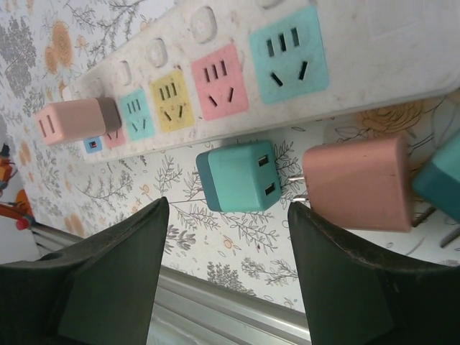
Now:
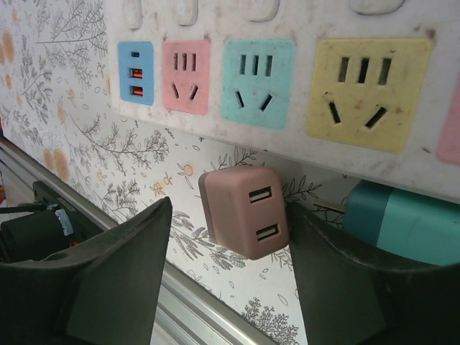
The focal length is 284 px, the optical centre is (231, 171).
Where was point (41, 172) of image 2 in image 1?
[67, 239]
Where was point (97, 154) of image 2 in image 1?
[96, 205]
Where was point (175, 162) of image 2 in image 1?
[138, 186]
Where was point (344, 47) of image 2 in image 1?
[160, 85]
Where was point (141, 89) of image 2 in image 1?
[96, 144]
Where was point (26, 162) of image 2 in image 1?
[55, 235]
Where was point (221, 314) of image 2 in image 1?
[199, 288]
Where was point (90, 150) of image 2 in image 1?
[91, 203]
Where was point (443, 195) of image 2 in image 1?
[219, 138]
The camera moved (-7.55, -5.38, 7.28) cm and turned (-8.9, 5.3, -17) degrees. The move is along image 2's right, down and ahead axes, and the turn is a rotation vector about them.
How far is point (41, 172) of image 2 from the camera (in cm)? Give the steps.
Same point in image 1: (67, 239)
Lens distortion: small
Without the rotation = (67, 239) rotated by (8.9, -5.3, 17) degrees = (25, 140)
Shift in y = 140 - 172 = -32 px
Pixels from centre = 140 - 171 = -31 px
Depth = (focal length * move down - pixels from centre * move ahead) / shift = (284 * (-5.38) - (-31) * 7.28) / (-32) = (-1527.92 - (-225.68)) / (-32) = -1302.24 / (-32) = 40.7 cm
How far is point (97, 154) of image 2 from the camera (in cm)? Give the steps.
Same point in image 1: (96, 205)
Lens distortion: small
Without the rotation = (96, 205) rotated by (8.9, -5.3, 17) degrees = (64, 115)
Shift in y = 115 - 154 = -39 px
Pixels from centre = 115 - 171 = -56 px
Depth = (focal length * move down - pixels from centre * move ahead) / shift = (284 * (-5.38) - (-56) * 7.28) / (-39) = (-1527.92 - (-407.68)) / (-39) = -1120.24 / (-39) = 28.7 cm
